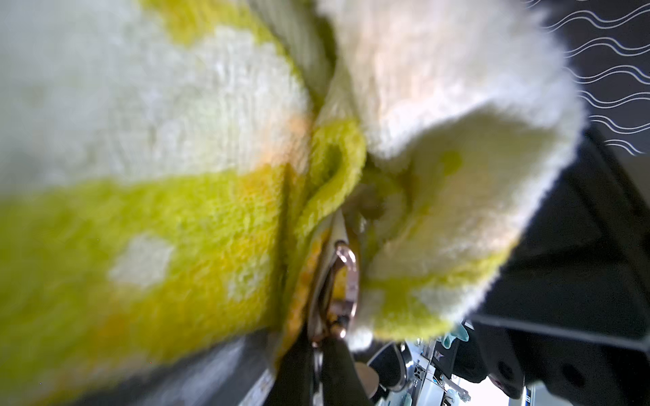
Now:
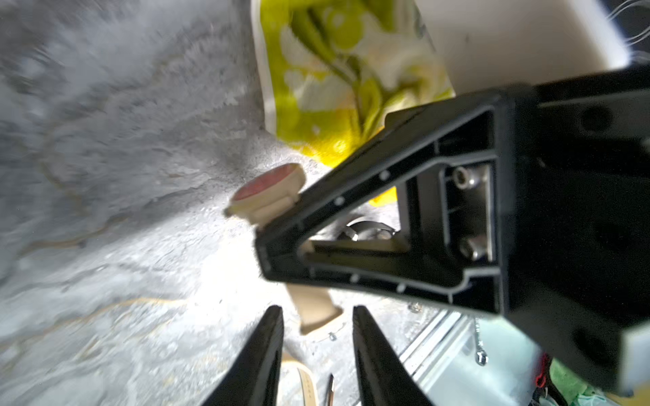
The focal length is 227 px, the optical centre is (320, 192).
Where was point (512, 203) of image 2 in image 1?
moved
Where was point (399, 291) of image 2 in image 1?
moved
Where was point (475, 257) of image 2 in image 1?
moved
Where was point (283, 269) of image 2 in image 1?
moved
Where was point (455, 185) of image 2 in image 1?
moved
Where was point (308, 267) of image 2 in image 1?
moved
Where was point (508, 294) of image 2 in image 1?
moved
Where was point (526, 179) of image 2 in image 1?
moved
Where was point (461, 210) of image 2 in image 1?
moved
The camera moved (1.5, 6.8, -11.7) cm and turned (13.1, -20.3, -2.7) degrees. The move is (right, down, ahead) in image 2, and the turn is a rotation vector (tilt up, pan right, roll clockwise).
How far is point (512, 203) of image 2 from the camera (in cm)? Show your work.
Same point in image 1: it moved, so can't triangulate
Estimated depth ≈ 6.3 cm
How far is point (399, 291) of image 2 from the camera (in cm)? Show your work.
Same point in image 1: it moved, so can't triangulate
Estimated depth ≈ 7.4 cm
